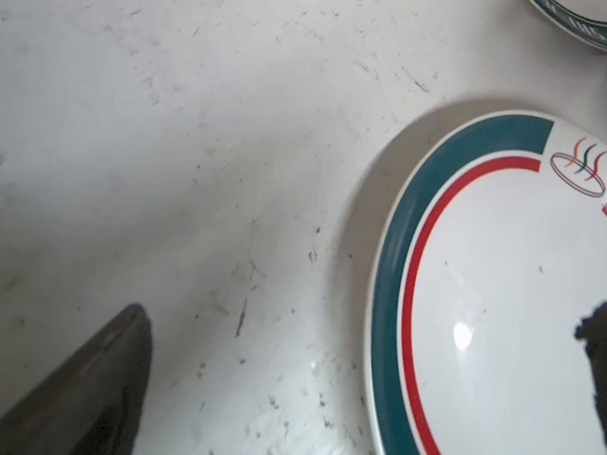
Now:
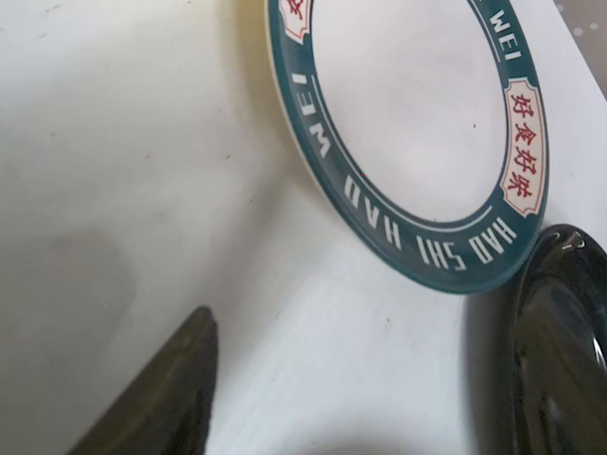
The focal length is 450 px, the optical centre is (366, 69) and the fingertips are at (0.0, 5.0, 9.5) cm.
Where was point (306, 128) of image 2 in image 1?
out of view
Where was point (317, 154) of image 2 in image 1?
out of view
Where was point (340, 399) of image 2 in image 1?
[522, 86]
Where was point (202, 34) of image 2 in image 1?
out of view
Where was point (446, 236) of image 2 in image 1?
[592, 25]
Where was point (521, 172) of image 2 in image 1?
out of view
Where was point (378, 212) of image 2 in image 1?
out of view
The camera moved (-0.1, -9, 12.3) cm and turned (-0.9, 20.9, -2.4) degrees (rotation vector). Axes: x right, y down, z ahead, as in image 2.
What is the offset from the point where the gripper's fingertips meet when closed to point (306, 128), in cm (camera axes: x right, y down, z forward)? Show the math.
Match in image 1: out of view, so can't triangulate
Estimated depth ≈ 14.2 cm
Right of the camera ≈ -1.9 cm
Down from the camera ≈ 1.7 cm
From the fingertips = (right, down, depth) - fingertips = (-1.9, 1.7, 14.2) - (0.0, 5.0, 9.5) = (-1.9, -3.3, 4.7) cm
Would the fingertips close on that exact spot? no
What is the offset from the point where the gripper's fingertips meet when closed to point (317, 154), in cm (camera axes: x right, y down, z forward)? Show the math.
Match in image 1: out of view, so can't triangulate
Estimated depth ≈ 14.2 cm
Right of the camera ≈ -1.6 cm
Down from the camera ≈ 2.5 cm
From the fingertips = (right, down, depth) - fingertips = (-1.6, 2.5, 14.2) - (0.0, 5.0, 9.5) = (-1.6, -2.5, 4.7) cm
Would the fingertips close on that exact spot? no
